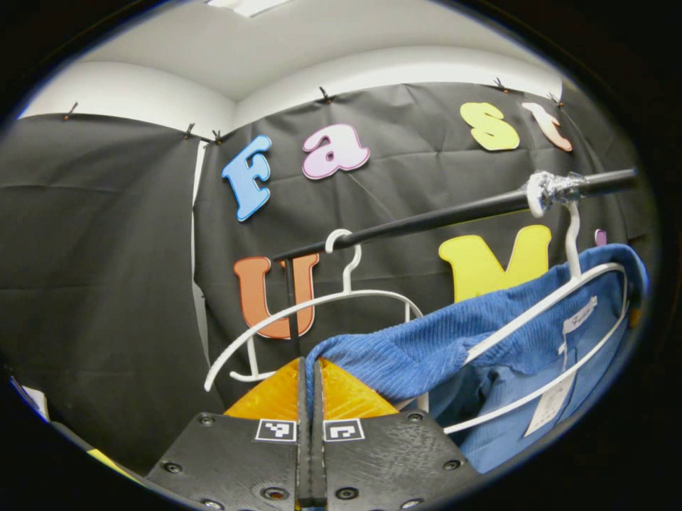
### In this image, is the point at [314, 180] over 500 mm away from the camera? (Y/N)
Y.

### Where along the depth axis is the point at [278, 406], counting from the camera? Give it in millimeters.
The camera is 77 mm from the point at [278, 406].

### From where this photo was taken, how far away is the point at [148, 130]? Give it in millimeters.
Roughly 538 mm.

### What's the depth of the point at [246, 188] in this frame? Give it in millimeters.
It's roughly 706 mm from the lens.

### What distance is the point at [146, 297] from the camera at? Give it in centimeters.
51.3 cm or so.

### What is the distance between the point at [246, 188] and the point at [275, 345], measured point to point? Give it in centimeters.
They're about 60.1 cm apart.

